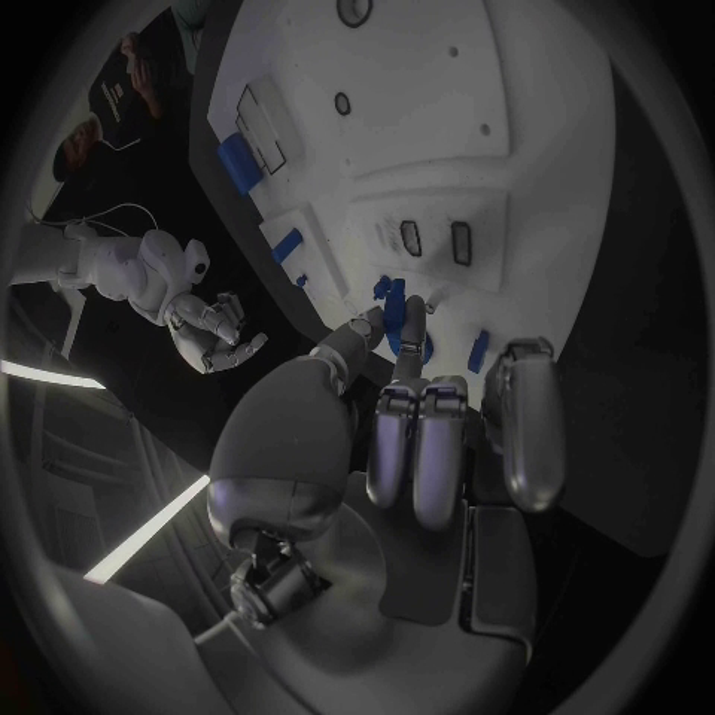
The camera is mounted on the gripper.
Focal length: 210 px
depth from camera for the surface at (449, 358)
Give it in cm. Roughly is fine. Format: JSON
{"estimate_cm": 21}

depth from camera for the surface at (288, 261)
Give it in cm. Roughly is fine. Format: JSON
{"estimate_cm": 30}

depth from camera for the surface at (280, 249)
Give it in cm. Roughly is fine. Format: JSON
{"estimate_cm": 21}

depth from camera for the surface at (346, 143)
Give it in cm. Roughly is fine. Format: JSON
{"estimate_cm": 11}

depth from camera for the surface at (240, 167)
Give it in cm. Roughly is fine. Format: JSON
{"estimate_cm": 17}

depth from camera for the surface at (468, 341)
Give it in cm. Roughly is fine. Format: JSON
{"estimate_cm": 17}

